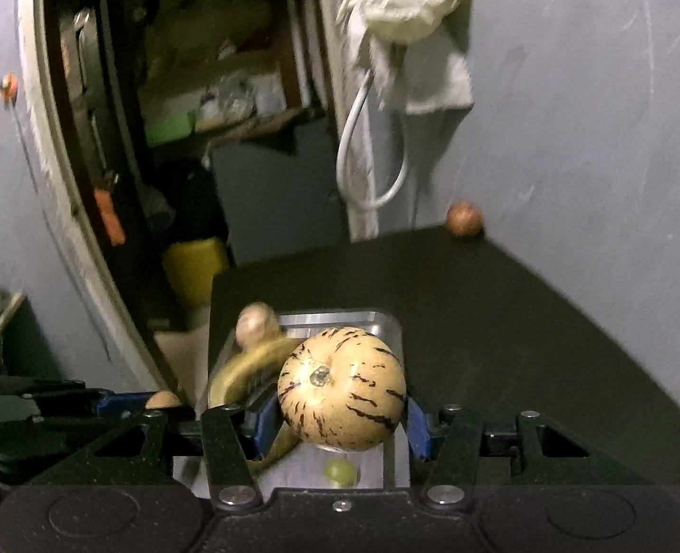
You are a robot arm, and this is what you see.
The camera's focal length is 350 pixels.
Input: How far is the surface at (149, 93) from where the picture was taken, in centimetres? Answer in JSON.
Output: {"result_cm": 162.1}
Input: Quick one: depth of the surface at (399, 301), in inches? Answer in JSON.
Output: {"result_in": 18.5}
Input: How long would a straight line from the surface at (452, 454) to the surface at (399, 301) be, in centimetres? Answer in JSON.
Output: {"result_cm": 40.5}
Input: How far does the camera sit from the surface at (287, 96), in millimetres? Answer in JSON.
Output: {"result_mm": 1806}
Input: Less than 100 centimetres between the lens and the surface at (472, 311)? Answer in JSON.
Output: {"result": true}
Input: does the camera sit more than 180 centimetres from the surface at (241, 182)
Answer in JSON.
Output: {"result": false}
